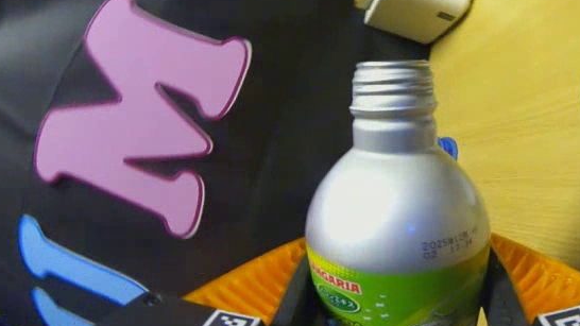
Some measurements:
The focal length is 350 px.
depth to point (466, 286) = 91 mm
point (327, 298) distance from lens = 109 mm
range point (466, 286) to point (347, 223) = 44 mm
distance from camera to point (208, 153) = 520 mm
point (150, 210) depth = 498 mm
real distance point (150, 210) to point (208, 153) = 143 mm
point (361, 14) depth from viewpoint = 601 mm
